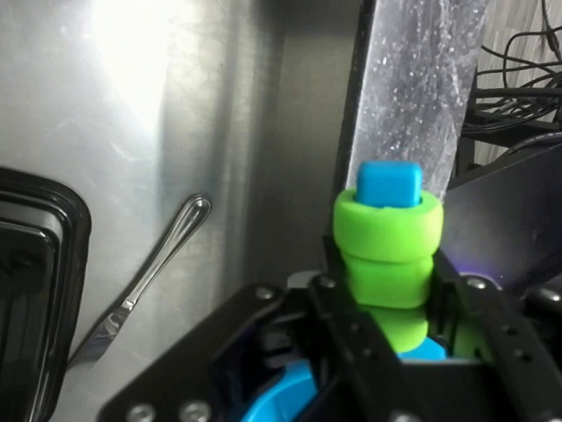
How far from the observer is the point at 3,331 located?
0.940ft

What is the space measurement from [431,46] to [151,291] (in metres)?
0.280

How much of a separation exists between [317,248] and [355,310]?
16.4cm

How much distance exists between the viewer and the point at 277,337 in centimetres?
11.6

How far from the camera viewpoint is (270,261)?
0.336 metres

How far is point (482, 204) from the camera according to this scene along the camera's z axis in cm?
35.4

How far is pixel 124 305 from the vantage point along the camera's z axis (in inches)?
14.07

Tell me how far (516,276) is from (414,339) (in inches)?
12.79

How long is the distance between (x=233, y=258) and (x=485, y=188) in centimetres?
22.1

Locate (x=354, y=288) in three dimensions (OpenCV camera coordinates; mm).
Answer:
(25, 26, 144)

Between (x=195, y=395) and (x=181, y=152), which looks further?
(x=181, y=152)

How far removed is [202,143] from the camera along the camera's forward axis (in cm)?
34.2

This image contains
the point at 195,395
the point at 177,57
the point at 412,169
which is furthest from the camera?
the point at 177,57

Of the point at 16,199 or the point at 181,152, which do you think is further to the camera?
the point at 181,152

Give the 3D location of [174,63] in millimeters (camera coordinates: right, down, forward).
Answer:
(-77, -107, 316)

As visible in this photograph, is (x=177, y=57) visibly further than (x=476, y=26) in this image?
Yes

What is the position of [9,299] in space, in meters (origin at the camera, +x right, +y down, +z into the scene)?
(-0.172, 0.056, 0.281)

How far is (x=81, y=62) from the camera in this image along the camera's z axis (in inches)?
11.53

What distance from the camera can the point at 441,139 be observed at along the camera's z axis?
26.7 cm

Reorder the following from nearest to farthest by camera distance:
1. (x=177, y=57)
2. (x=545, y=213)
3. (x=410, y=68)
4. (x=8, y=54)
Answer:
(x=410, y=68)
(x=8, y=54)
(x=177, y=57)
(x=545, y=213)

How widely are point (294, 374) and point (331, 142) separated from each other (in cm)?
14.3

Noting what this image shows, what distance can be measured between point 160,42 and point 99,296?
20.0 cm

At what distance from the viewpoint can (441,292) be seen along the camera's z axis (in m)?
0.134
